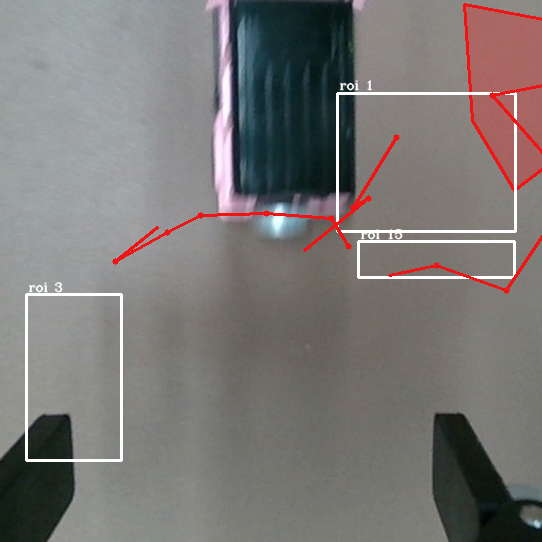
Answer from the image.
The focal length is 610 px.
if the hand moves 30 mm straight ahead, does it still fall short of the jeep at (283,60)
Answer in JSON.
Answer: {"value": true}
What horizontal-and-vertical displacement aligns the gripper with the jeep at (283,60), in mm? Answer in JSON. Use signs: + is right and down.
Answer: {"right_mm": 7, "down_mm": -103}
